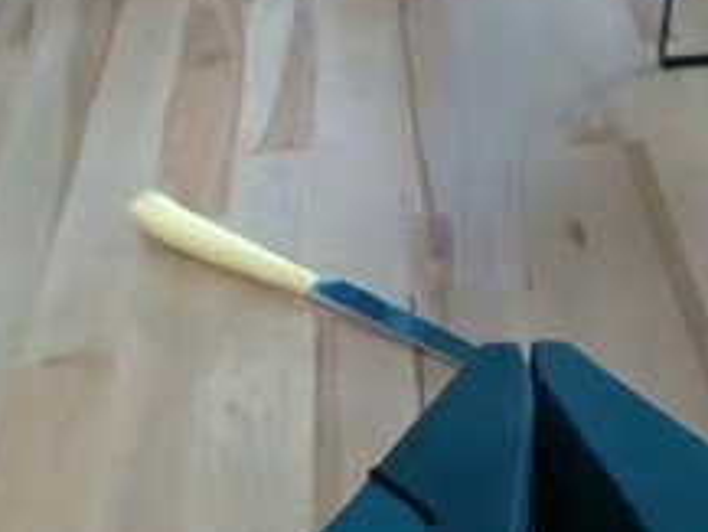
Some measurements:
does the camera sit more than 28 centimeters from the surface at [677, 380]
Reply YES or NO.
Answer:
YES
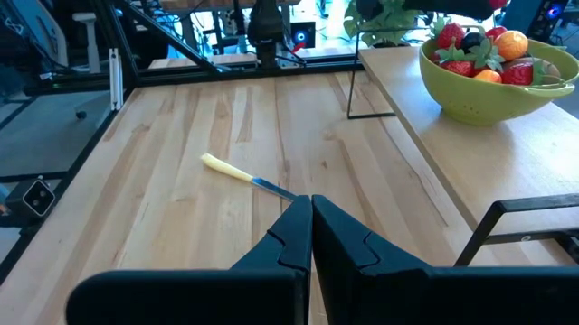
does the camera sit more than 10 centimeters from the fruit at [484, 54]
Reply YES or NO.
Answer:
YES
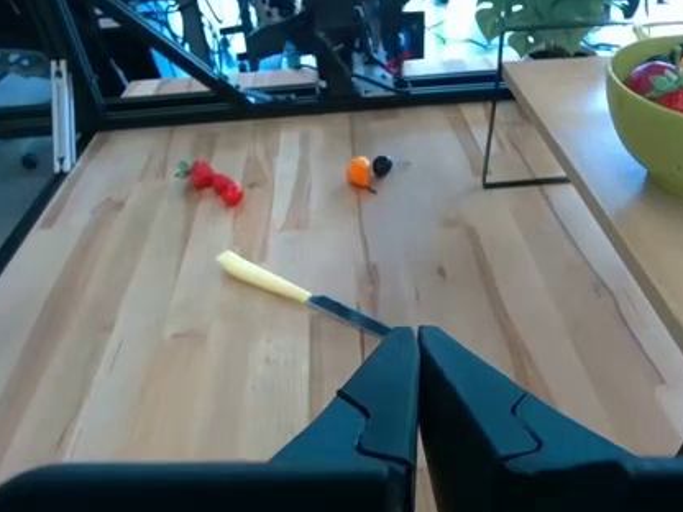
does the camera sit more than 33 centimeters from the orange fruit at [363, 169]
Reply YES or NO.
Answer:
YES
